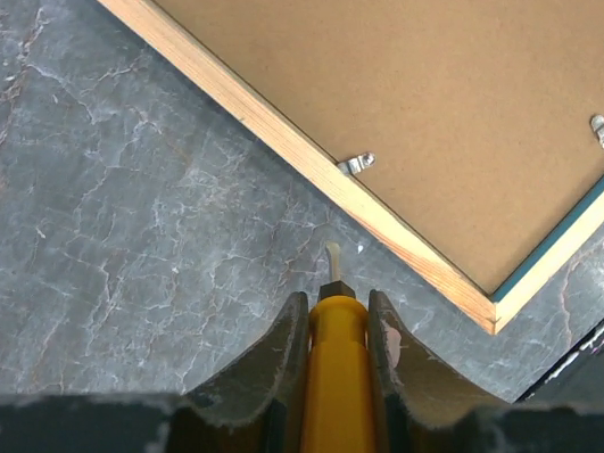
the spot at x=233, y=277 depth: 29.0 cm
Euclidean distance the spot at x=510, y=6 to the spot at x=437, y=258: 14.1 cm
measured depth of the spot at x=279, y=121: 25.5 cm
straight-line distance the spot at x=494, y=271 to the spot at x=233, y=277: 15.7 cm
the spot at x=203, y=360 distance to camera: 30.2 cm
